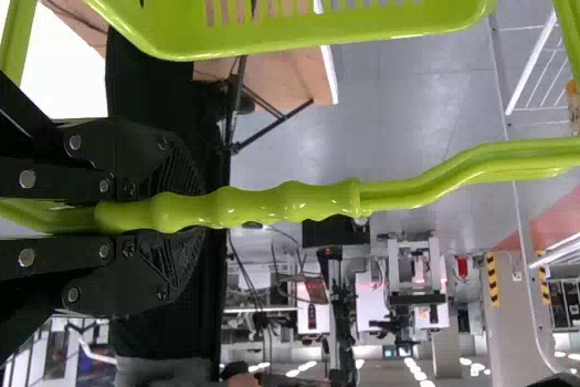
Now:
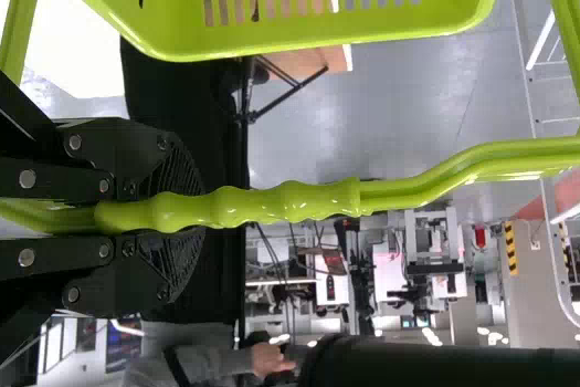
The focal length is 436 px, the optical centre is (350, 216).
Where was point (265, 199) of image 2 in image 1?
moved
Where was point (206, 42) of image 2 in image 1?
moved
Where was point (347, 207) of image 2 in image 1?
moved
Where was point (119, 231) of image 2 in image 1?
on the gripper
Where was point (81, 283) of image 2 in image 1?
on the gripper
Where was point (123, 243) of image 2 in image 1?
on the gripper
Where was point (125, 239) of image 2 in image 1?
on the gripper
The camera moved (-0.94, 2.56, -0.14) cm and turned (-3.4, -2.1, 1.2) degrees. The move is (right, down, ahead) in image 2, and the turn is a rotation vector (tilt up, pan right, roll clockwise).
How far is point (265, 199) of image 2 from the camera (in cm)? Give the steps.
In image 1: it moved, so can't triangulate
Depth by eye ~ 15.2 cm
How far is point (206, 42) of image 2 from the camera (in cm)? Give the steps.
In image 1: it moved, so can't triangulate
Depth by eye ~ 35.7 cm
